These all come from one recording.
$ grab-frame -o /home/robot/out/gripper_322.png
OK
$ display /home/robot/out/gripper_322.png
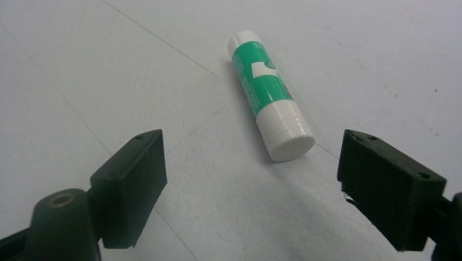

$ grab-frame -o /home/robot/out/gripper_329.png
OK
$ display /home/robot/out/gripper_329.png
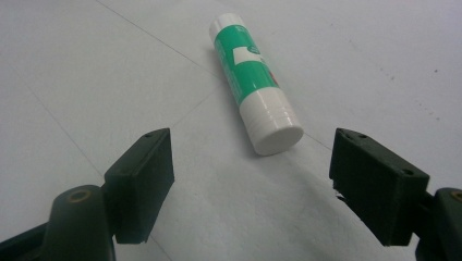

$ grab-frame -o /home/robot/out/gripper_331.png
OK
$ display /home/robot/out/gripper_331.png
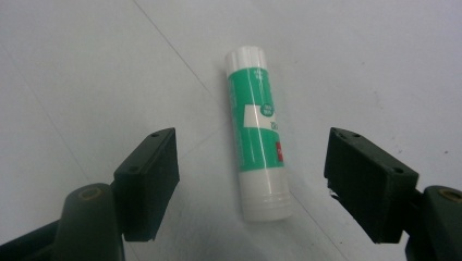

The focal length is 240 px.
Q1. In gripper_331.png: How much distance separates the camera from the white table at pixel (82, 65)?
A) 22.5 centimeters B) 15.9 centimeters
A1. B) 15.9 centimeters

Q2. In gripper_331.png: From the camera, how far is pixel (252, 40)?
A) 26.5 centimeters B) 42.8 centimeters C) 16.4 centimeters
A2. C) 16.4 centimeters

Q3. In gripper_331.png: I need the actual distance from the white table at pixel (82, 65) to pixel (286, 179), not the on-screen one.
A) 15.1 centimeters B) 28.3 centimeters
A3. A) 15.1 centimeters

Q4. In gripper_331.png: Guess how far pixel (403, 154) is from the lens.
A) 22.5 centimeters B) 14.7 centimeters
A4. B) 14.7 centimeters

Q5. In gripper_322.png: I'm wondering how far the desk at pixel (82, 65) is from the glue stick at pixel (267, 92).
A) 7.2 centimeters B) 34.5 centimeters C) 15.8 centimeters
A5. C) 15.8 centimeters

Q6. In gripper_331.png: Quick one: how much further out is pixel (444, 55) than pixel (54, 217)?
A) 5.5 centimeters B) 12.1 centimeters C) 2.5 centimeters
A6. C) 2.5 centimeters

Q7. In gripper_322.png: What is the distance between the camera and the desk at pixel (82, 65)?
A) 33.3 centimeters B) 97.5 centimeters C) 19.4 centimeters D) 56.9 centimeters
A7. C) 19.4 centimeters

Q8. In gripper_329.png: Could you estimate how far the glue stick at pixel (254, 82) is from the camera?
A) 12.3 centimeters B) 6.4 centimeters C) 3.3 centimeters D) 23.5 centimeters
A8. A) 12.3 centimeters

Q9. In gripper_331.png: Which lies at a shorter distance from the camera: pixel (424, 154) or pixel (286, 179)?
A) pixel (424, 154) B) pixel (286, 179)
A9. B) pixel (286, 179)

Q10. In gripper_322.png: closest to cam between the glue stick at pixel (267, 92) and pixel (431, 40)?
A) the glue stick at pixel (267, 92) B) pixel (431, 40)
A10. A) the glue stick at pixel (267, 92)

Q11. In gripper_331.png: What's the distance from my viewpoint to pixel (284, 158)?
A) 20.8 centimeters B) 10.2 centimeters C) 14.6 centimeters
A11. C) 14.6 centimeters

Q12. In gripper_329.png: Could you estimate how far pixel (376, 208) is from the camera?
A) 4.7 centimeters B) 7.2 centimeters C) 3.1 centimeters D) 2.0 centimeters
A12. B) 7.2 centimeters

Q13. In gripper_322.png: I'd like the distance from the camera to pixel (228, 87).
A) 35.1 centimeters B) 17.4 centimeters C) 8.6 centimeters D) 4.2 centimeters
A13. B) 17.4 centimeters

